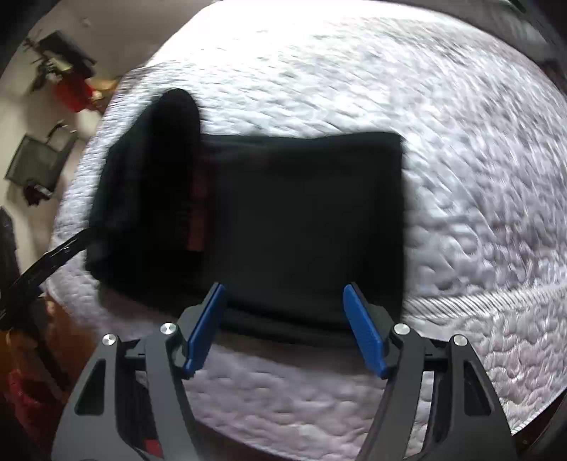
The spot at (276,96) is how far from the spot at (247,90) in centimeters?
Answer: 5.9
The spot at (409,170) is how far from the spot at (260,261) in centimeters?
Answer: 15.6
The spot at (278,143) is how far from the spot at (336,210) in centimeters?
Answer: 8.8
